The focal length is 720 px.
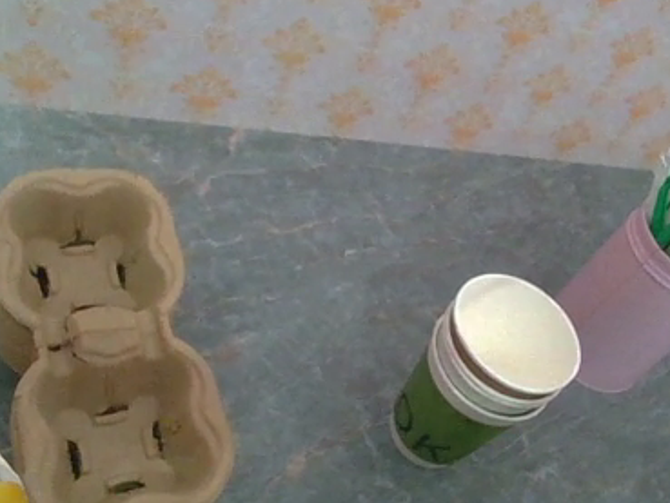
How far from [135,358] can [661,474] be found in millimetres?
451

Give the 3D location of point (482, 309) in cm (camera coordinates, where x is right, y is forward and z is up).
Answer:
(9.2, 44.4, -3.6)

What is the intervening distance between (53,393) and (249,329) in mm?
186

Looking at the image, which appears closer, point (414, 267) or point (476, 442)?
point (476, 442)

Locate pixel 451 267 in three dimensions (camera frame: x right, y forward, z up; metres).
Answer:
(0.110, 0.669, -0.015)

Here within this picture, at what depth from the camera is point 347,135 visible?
2.431 ft

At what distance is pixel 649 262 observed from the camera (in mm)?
536

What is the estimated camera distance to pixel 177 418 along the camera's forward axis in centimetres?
40.7

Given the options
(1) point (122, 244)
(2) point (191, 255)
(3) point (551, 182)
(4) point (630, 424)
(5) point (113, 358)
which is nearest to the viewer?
(5) point (113, 358)

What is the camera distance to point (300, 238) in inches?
24.81

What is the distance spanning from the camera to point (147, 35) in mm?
602

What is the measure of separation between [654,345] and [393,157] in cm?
31.8

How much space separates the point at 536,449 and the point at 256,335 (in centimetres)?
24.3

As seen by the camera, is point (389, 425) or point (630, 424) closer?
point (389, 425)

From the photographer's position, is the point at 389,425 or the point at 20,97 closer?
the point at 389,425

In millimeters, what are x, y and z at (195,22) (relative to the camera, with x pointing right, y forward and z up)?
(-117, 602, 192)

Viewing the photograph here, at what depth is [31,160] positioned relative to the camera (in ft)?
1.931

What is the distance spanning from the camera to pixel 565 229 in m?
0.766

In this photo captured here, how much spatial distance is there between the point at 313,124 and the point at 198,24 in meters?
0.160

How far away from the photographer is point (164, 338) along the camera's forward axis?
0.413 meters

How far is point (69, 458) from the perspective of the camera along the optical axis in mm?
397

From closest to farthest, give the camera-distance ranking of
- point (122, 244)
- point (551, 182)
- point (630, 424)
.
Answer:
point (122, 244), point (630, 424), point (551, 182)

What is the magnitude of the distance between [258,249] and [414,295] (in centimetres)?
14.3
